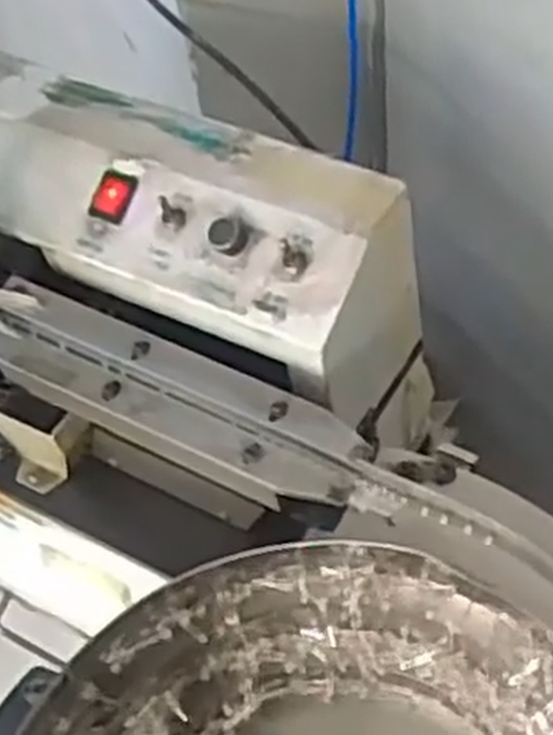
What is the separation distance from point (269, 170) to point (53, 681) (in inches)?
12.83

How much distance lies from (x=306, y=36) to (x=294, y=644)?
58.0cm

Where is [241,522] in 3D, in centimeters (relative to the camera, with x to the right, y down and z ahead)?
(-2.3, 10.2, 69.7)

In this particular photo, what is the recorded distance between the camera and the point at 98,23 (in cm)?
105.5

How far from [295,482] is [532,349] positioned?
61.1 centimetres

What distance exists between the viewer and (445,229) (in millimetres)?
1140

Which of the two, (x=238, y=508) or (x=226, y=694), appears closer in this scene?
(x=226, y=694)

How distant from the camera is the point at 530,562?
0.566 metres

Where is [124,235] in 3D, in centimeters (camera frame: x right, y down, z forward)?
(-9.4, -8.1, 68.5)

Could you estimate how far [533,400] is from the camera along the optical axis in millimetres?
1165

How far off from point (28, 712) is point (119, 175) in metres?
0.330

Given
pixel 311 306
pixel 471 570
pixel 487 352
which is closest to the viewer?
pixel 471 570

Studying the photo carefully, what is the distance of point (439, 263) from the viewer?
1.168 meters

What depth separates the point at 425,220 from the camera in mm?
1148

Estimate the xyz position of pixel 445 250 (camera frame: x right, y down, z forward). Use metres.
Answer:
(0.181, -0.124, 1.156)

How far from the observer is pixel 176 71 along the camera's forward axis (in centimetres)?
100.4

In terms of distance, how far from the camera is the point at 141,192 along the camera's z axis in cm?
68.1

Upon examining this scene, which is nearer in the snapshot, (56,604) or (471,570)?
(471,570)

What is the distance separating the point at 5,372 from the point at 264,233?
18.4 centimetres

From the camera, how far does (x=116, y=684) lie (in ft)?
1.860

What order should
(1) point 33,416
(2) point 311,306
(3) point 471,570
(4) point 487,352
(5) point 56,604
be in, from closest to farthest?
(3) point 471,570 < (2) point 311,306 < (1) point 33,416 < (5) point 56,604 < (4) point 487,352

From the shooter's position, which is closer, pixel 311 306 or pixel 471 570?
pixel 471 570

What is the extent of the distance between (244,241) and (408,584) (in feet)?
0.732
